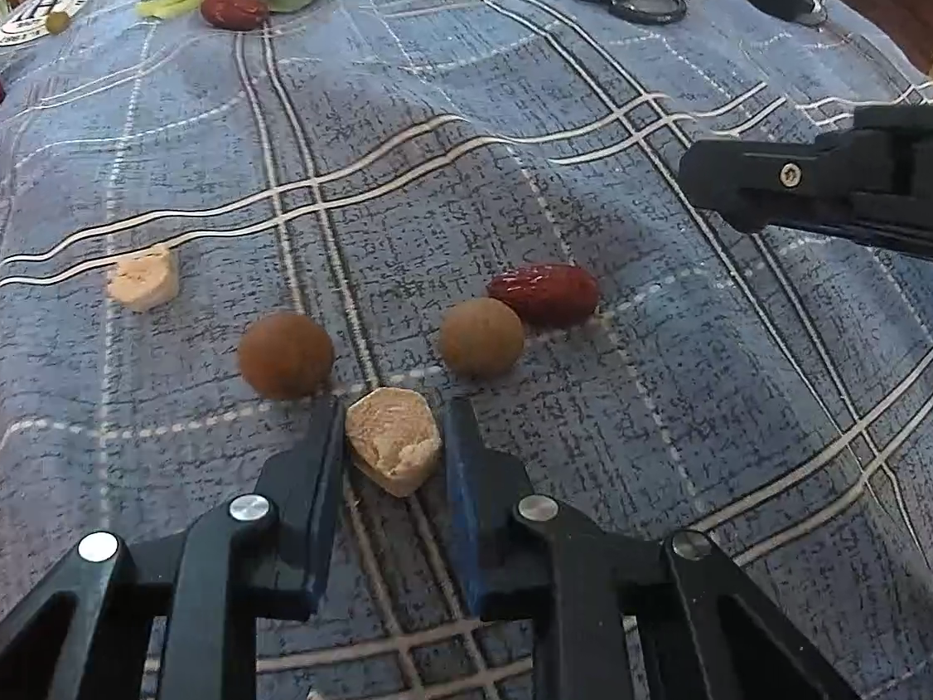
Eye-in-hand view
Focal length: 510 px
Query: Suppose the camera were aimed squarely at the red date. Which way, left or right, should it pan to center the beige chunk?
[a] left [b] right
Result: [a]
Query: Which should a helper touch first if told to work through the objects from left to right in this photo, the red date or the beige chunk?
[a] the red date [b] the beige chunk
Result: [b]
